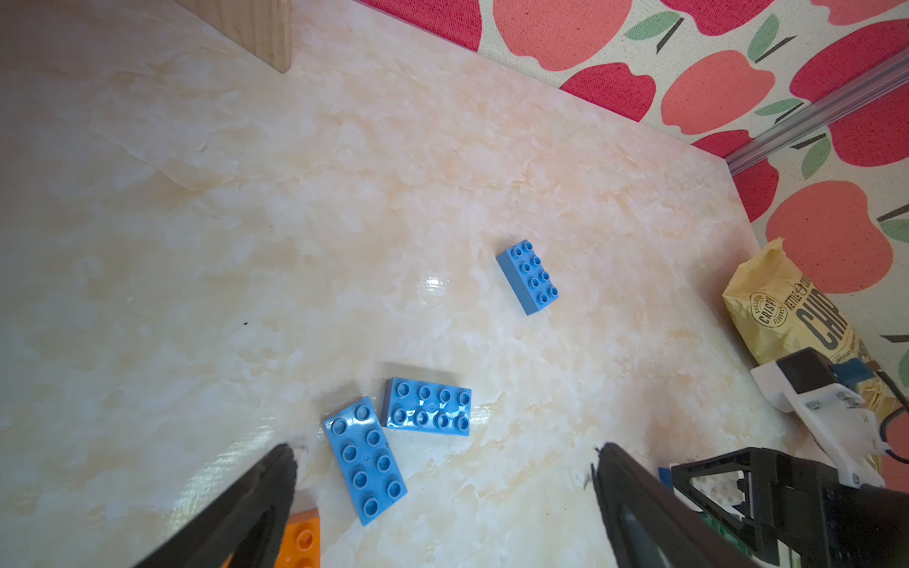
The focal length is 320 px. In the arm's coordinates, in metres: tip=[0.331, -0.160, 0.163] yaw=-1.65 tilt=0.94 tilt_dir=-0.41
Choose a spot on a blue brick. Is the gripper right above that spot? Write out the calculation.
Blue brick: pixel (374, 480)
Going straight down, the gripper lands at: (366, 438)
Gap right in the image ≈ 0.008 m
Gap up in the image ≈ -0.023 m
Image right, in the arm's axes = (cos(yaw), sin(yaw)) = (cos(-1.65), sin(-1.65)) = (-0.079, -0.997)
Image up, in the arm's axes = (-sin(yaw), cos(yaw)) = (0.997, -0.079)
Move = gap right × image right + gap up × image up = 0.008 × (-0.079, -0.997) + (-0.023) × (0.997, -0.079) = (-0.024, -0.006) m
Goal = tip + move = (0.331, -0.160) + (-0.024, -0.006) = (0.307, -0.166) m
Length of the move = √((-0.024)² + (-0.006)²) = 0.025 m
Lined up (within 0.02 m)? 0.025 ≥ 0.02, so no
